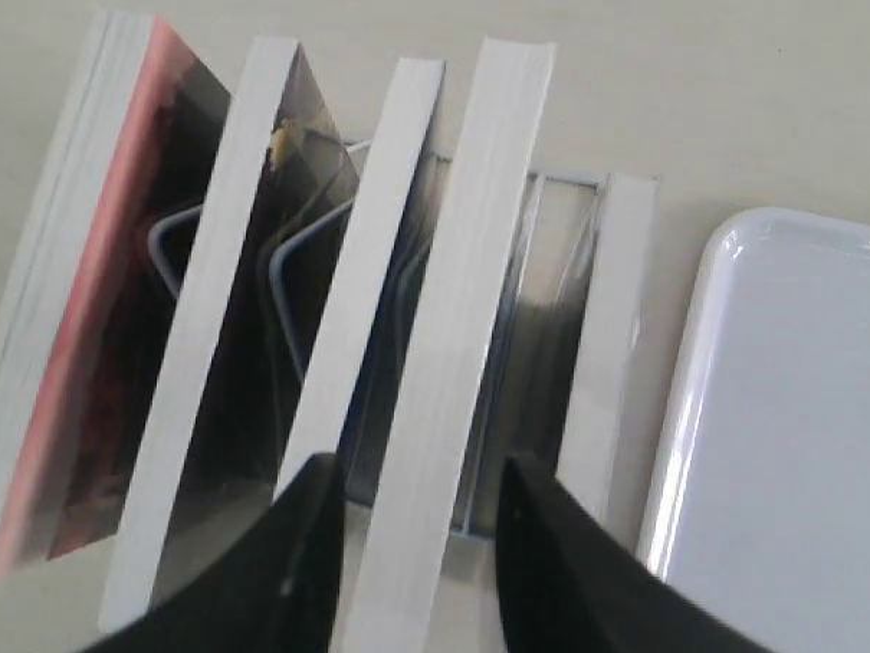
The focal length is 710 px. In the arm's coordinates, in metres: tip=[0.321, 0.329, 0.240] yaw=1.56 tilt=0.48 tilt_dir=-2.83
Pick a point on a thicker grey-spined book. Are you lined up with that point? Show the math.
Thicker grey-spined book: at (466, 288)
Spot straight below the gripper: (448, 477)
Gap right in the picture ≈ 0.004 m
Gap up in the picture ≈ 0.043 m
Picture right, in the arm's axes = (cos(yaw), sin(yaw)) = (cos(1.56), sin(1.56)) = (0.011, 1.000)
Picture up, in the arm's axes = (-sin(yaw), cos(yaw)) = (-1.000, 0.011)
Move = gap right × picture right + gap up × picture up = 0.004 × (0.011, 1.000) + 0.043 × (-1.000, 0.011) = (-0.043, 0.004) m
Target = tip + move = (0.321, 0.329) + (-0.043, 0.004) = (0.278, 0.333) m
Length of the move = √((-0.043)² + 0.004²) = 0.043 m
Lined up (within 0.02 m)? 0.043 ≥ 0.02, so no
